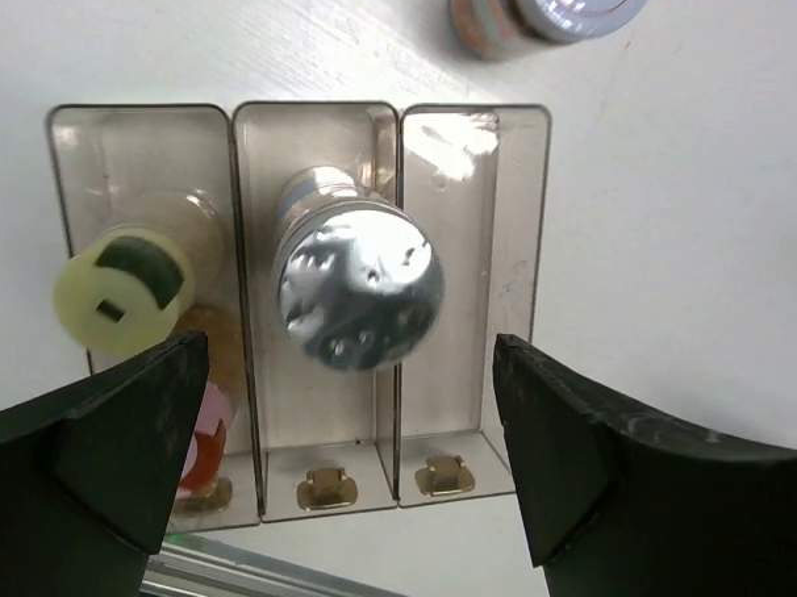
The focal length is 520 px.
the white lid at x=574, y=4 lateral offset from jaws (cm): right 9.0
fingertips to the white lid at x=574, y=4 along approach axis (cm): 14.2
